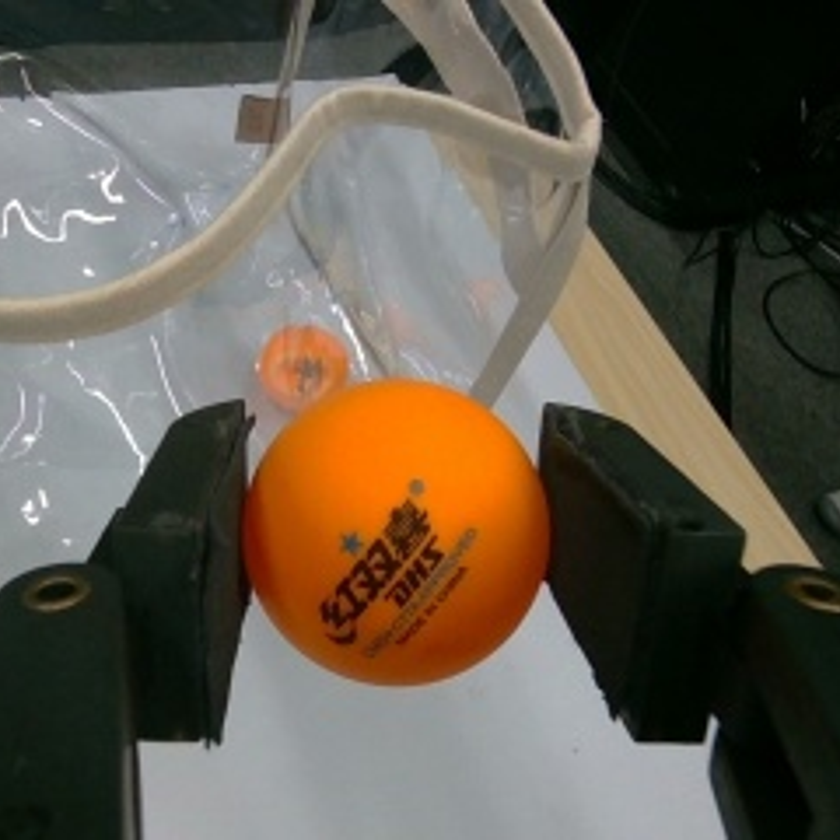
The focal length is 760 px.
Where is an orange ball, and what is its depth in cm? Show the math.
Pixel: (397, 509)
Opposite edges: (395, 383), (395, 684)
Size in pixels = 684 - 383 = 301 px
Real size ≈ 3.6 cm
Depth = focal length · real size / size in pixels = 760 · 3.6 / 301 = 9.1 cm
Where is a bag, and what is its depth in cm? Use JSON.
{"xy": [113, 215], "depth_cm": 38.4}
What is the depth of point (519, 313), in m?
0.237
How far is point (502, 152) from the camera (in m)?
0.189
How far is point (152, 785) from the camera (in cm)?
27.3
